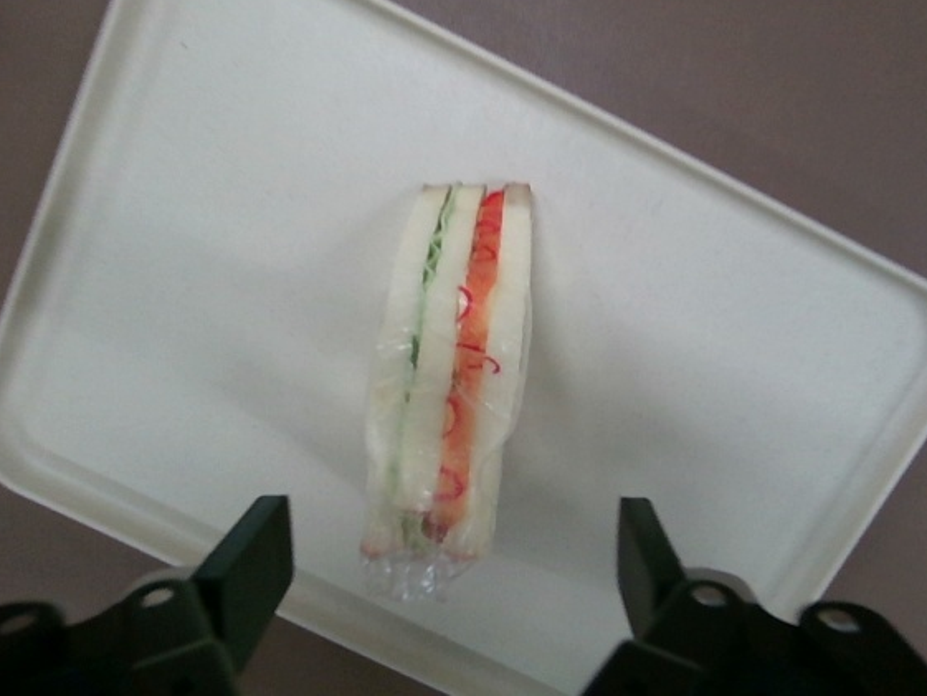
gripper-frame offset to the tray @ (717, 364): Right 10.4 cm, then up 0.9 cm, then forward 11.7 cm
